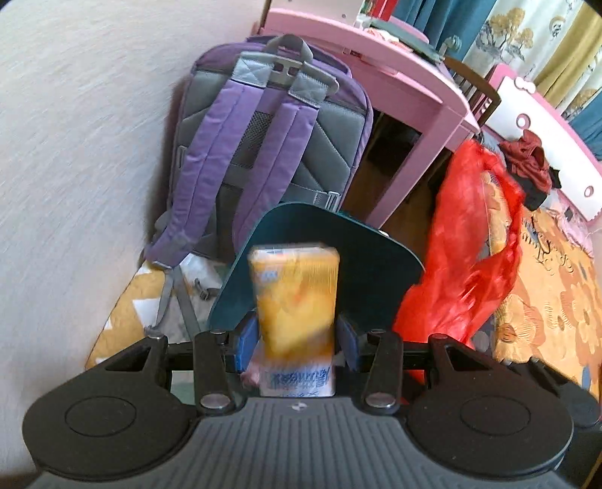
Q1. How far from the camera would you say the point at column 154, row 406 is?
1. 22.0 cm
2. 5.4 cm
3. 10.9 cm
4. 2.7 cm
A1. 2

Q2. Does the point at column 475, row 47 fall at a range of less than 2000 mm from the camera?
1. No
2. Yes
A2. 2

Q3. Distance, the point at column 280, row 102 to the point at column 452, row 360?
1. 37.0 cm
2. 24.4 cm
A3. 1

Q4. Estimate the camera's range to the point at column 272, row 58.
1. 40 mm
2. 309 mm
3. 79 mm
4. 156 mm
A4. 2

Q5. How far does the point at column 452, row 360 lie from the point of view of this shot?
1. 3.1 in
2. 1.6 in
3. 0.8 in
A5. 1

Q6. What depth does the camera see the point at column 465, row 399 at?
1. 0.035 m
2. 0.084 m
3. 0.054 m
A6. 3

